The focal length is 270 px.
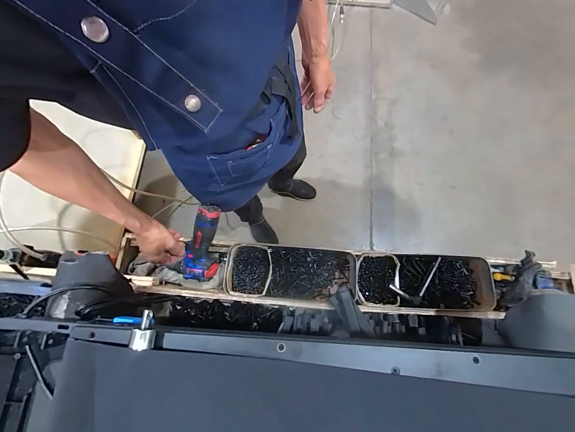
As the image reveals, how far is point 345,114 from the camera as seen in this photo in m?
1.488

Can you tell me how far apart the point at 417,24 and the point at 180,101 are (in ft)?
6.324

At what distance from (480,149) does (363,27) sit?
99.4 cm

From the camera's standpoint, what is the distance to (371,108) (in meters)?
1.495

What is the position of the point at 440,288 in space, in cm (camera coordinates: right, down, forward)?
(37.1, 17.6, 65.4)

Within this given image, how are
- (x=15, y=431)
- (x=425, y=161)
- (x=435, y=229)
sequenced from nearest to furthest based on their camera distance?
(x=15, y=431), (x=435, y=229), (x=425, y=161)

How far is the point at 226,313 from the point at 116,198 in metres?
0.392

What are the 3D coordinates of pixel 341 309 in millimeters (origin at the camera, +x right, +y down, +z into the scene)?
(120, 209, 600)

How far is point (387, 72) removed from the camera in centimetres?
155.0

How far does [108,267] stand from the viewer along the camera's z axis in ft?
1.522

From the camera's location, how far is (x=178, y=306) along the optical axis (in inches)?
28.25

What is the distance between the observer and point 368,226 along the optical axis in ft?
4.396

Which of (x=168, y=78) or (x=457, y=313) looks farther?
(x=457, y=313)

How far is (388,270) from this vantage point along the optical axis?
661 millimetres

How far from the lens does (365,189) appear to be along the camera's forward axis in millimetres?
1394

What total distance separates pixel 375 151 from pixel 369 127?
151 mm

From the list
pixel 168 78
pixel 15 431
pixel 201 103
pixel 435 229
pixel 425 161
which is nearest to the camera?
pixel 168 78

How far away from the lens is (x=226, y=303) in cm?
72.3

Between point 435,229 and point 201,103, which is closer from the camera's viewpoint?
point 201,103

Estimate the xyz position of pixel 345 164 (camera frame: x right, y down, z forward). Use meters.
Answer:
(0.299, -0.266, 1.389)

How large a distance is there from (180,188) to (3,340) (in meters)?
1.069

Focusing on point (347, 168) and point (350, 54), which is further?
point (350, 54)

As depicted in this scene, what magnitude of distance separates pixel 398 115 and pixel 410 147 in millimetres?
206
